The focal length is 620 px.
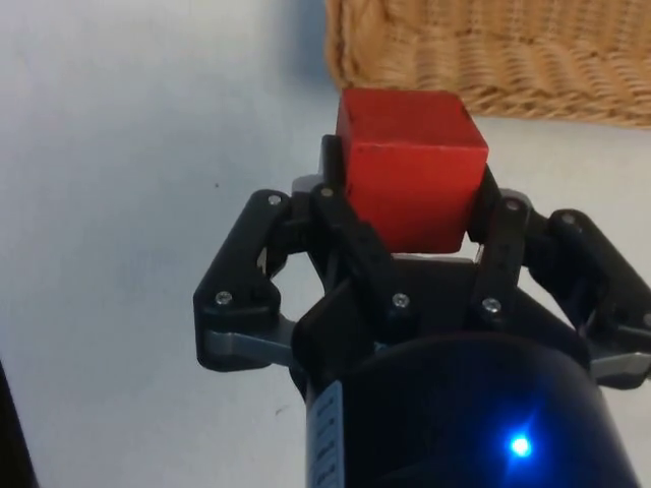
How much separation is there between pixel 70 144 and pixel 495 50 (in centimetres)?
27.6

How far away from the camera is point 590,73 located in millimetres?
366

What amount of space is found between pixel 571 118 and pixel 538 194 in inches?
4.11

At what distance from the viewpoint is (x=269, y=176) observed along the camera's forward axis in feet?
1.419

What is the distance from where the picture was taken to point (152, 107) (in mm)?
402

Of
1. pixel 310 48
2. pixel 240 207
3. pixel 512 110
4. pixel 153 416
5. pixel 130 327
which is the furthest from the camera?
pixel 153 416

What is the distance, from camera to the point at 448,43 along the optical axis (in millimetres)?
363

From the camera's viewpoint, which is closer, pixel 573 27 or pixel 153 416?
pixel 573 27

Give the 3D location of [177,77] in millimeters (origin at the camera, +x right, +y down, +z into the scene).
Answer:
(-95, -112, 393)

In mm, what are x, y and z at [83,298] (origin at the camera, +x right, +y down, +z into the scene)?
(-188, 34, 481)

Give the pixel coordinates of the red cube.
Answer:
(409, 166)

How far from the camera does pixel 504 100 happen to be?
344 millimetres

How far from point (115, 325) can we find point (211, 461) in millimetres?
175

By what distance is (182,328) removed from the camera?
1.647 ft

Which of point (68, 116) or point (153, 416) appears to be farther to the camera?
point (153, 416)

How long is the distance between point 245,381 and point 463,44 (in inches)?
12.86

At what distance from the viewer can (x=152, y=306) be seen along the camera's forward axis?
489 millimetres

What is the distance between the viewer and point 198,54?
1.268 feet
